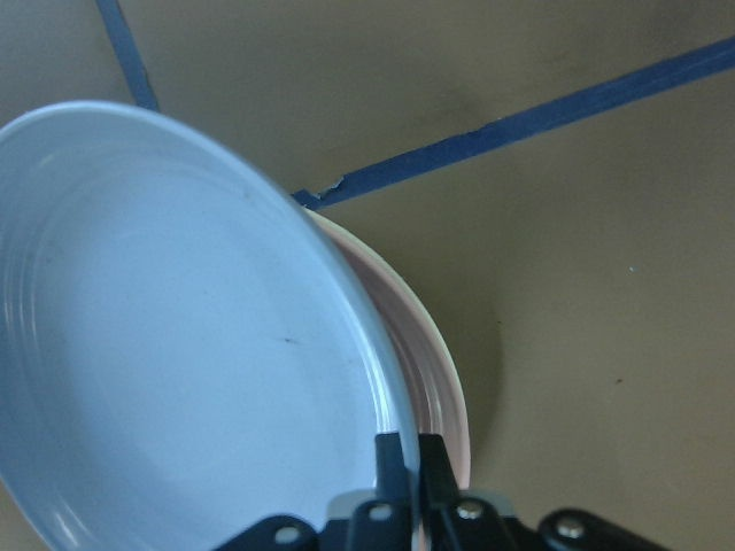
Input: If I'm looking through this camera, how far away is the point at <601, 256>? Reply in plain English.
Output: The range from the camera to the point at <601, 256> is 20.7 centimeters.
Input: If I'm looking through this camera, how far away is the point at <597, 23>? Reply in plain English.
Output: The range from the camera to the point at <597, 23> is 19.0 centimeters.
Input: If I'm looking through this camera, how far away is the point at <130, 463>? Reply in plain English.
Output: The range from the camera to the point at <130, 463> is 22.6 centimeters.
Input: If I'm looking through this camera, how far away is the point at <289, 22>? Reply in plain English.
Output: The range from the camera to the point at <289, 22> is 21.0 centimeters.
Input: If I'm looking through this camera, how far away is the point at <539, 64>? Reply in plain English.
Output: The range from the camera to the point at <539, 64> is 19.6 centimeters.
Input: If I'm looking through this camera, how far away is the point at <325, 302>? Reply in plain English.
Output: The range from the camera to the point at <325, 302> is 17.4 centimeters.
